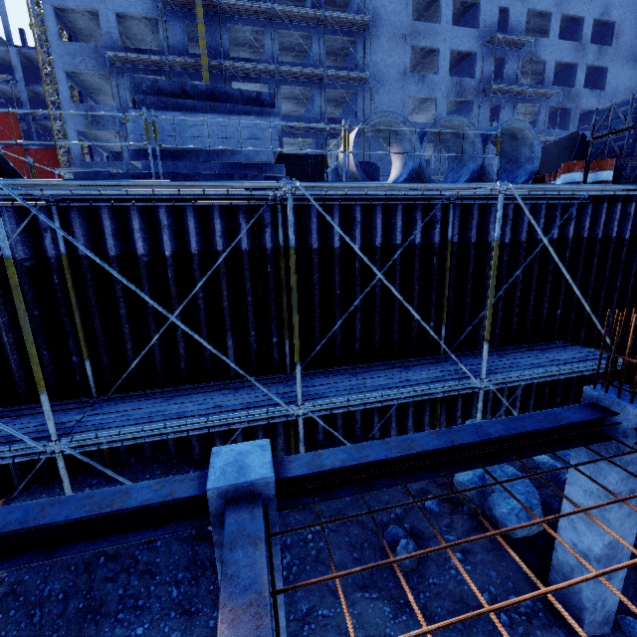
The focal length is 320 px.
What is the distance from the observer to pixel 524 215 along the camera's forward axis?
317 inches

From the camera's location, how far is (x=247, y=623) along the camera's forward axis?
195cm

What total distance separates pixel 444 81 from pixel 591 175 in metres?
27.9

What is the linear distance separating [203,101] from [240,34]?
25.6 metres

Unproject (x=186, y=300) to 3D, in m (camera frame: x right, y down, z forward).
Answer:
(-2.72, -0.38, 6.56)

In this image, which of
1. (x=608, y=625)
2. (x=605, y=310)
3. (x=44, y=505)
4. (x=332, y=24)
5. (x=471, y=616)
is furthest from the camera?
(x=332, y=24)

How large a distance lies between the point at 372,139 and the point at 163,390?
100ft

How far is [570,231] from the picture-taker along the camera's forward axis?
8.46 metres

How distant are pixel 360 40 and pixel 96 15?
2107cm

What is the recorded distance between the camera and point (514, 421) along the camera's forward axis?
3.96 metres

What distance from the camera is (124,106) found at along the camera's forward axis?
81.8 feet

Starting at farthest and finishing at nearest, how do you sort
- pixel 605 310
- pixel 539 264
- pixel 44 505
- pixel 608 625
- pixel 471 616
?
pixel 605 310 > pixel 539 264 > pixel 608 625 > pixel 44 505 > pixel 471 616

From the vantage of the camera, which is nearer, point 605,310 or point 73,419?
point 73,419

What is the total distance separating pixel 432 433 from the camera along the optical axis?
3.78 meters

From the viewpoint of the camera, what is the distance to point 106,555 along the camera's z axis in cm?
546

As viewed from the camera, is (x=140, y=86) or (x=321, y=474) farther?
(x=140, y=86)

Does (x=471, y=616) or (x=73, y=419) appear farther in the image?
(x=73, y=419)

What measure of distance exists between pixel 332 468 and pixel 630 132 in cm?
1286

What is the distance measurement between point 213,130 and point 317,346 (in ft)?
22.1

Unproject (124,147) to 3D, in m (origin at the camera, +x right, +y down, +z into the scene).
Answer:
(-15.53, -13.69, 25.55)

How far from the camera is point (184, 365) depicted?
6.93 m

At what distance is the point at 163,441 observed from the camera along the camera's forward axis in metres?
7.33

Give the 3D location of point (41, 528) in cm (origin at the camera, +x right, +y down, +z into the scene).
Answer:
(-248, 187, 285)
